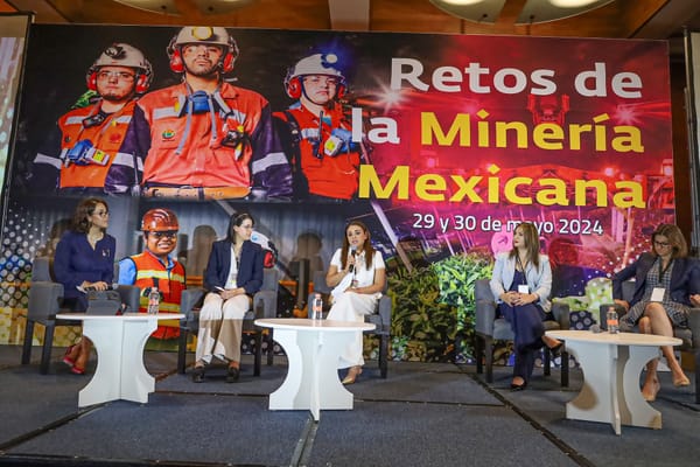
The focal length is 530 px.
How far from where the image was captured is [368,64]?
17.8ft

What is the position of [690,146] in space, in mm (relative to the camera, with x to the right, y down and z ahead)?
(3187, -815, 4922)

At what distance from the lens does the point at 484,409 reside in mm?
3033

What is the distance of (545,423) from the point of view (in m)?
2.75

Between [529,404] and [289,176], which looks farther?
[289,176]

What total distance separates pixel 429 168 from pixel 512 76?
51.2 inches

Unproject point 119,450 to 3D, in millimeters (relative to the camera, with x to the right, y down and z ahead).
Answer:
(-908, 853, 2070)

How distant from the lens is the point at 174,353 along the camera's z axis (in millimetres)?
5000

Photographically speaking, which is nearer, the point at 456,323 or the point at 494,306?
the point at 494,306

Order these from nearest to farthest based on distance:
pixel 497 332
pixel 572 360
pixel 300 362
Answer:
1. pixel 300 362
2. pixel 497 332
3. pixel 572 360

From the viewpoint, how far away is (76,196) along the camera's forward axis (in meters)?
5.23

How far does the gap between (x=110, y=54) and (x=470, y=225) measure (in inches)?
162

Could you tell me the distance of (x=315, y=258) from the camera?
5160 millimetres

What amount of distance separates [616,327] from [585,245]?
2.27 m

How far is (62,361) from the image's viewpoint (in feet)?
14.3

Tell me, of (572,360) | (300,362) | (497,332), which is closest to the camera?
(300,362)

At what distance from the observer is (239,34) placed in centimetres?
546

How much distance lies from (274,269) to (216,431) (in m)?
2.37

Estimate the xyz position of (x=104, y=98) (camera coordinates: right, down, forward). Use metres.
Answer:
(-2.52, -1.38, 5.39)

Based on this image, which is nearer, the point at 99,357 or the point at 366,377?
the point at 99,357

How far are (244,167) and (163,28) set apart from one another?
68.9 inches

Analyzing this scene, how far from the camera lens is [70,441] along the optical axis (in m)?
2.16

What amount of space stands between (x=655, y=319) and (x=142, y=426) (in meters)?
3.34
